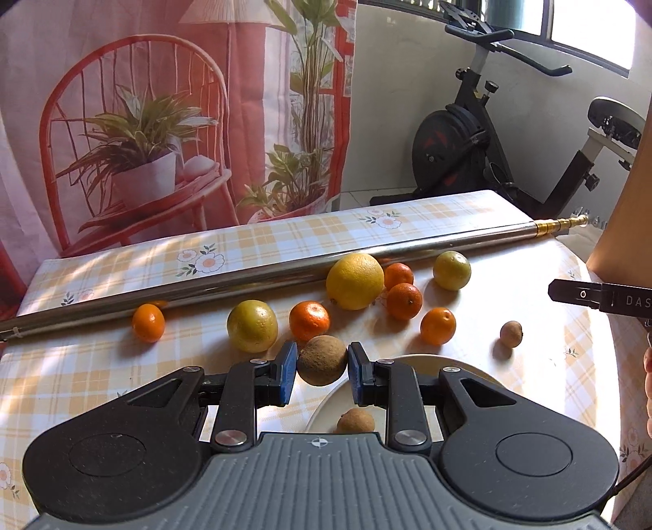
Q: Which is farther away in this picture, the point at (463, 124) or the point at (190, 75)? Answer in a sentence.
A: Looking at the point at (463, 124) and the point at (190, 75), the one further back is the point at (463, 124).
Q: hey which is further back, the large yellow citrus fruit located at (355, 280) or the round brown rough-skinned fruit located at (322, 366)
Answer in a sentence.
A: Of the large yellow citrus fruit located at (355, 280) and the round brown rough-skinned fruit located at (322, 366), the one with the larger depth is the large yellow citrus fruit.
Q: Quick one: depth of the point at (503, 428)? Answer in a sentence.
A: Judging by eye, the point at (503, 428) is 5.7 cm from the camera.
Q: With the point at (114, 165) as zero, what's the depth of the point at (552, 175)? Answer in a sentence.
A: The front-to-back separation from the point at (114, 165) back to the point at (552, 175) is 49.8 cm.
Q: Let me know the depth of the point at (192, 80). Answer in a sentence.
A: The estimated depth of the point at (192, 80) from the camera is 47.1 cm.
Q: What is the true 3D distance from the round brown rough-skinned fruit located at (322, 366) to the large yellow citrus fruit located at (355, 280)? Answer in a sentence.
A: The Euclidean distance from the round brown rough-skinned fruit located at (322, 366) to the large yellow citrus fruit located at (355, 280) measures 16.2 cm.
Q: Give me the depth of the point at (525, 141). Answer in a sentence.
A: The point at (525, 141) sits 100.2 cm from the camera.
